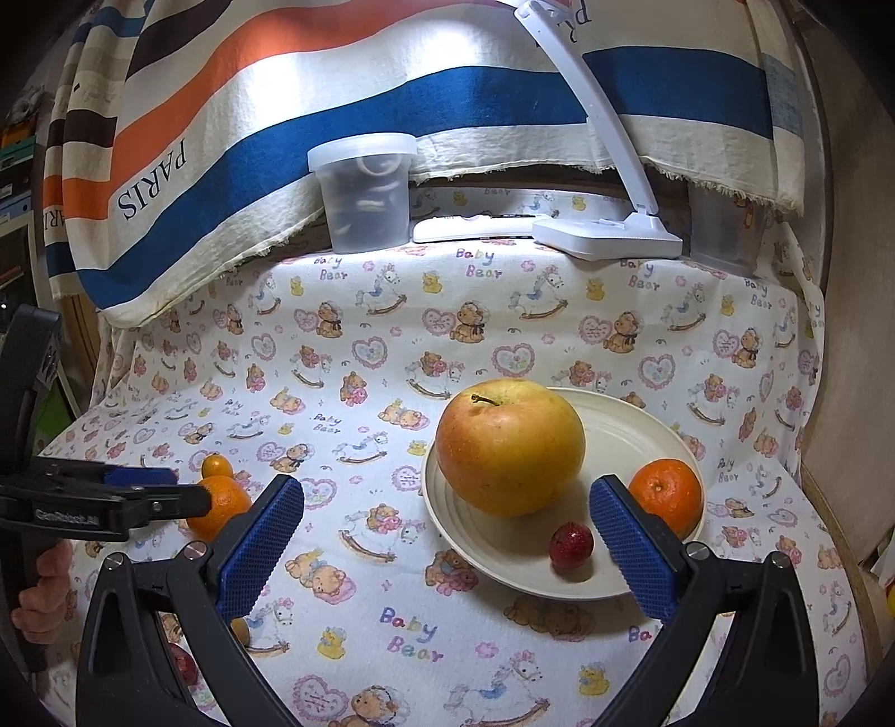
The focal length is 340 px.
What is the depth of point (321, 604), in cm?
15.1
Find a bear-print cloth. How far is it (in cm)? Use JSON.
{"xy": [391, 588], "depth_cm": 16.4}
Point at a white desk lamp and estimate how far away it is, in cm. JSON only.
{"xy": [607, 231], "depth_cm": 23.0}
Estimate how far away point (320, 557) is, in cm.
18.1
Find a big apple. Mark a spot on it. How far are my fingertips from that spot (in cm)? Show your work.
Where the fingertips would meet: at (450, 472), depth ≈ 12.9 cm
Big apple: at (510, 447), depth ≈ 16.5 cm
Ahead = object depth − fingertip depth = 16.5 − 12.9 = 3.6 cm
Right of the fingertips ≈ 3.0 cm
Down from the fingertips ≈ -0.2 cm
Distance = √(ahead² + right² + down²) = √(3.6² + 3.0² + (-0.2)²) = 4.7 cm
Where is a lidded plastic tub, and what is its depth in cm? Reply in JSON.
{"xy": [365, 192], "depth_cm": 26.2}
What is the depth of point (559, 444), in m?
0.17
